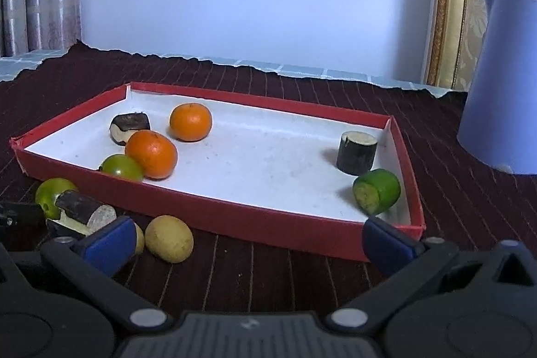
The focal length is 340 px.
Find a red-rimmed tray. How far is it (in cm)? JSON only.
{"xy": [264, 178], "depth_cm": 28.1}
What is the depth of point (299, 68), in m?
0.673
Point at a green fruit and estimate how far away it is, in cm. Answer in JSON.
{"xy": [377, 189], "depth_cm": 22.4}
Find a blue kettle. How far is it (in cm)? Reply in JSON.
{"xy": [520, 118], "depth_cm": 28.3}
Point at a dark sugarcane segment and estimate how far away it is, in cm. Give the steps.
Position in the image: (357, 149)
Endpoints: (351, 175), (361, 131)
Size in the image = √((361 - 351)² + (175 - 131)²) = 45 px
Physical size ≈ 3.9 cm
Depth = focal length × physical size / size in the image = 340 × 3.9 / 45 = 29.5 cm
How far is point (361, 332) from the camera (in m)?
0.052
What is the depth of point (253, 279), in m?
0.184
